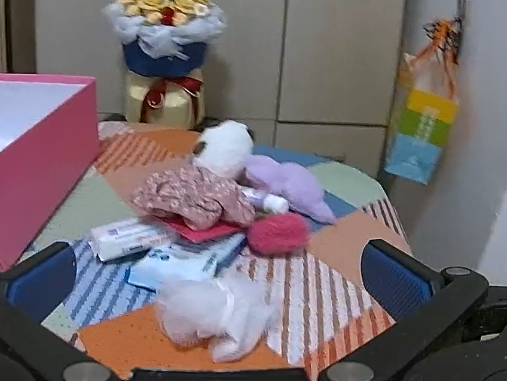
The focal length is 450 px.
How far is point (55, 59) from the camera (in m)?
1.209
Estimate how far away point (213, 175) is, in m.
0.420
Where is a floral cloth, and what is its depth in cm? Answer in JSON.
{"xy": [194, 195], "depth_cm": 40.1}
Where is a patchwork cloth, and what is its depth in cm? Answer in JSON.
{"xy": [337, 297], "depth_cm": 37.9}
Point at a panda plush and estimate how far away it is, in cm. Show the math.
Pixel: (226, 144)
Opposite edges: (199, 136), (249, 157)
Apparent size = √((249 - 199)² + (157 - 136)²) = 54 px
Actual size ≈ 6.6 cm
Distance = focal length × actual size / apparent size = 450 × 6.6 / 54 = 55.0 cm
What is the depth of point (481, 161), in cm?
74.2
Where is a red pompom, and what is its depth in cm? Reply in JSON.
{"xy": [277, 234], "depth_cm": 41.3}
